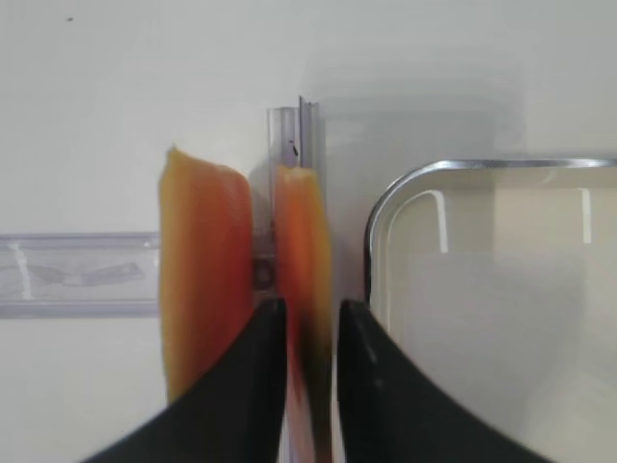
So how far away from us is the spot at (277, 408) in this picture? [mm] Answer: 99 mm.
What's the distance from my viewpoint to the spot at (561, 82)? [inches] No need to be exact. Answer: 7 in.
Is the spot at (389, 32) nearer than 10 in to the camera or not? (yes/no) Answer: Yes.
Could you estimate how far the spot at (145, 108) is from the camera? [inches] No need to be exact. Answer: 7 in.
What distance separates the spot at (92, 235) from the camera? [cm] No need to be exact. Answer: 19 cm.
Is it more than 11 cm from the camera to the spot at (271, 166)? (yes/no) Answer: Yes.
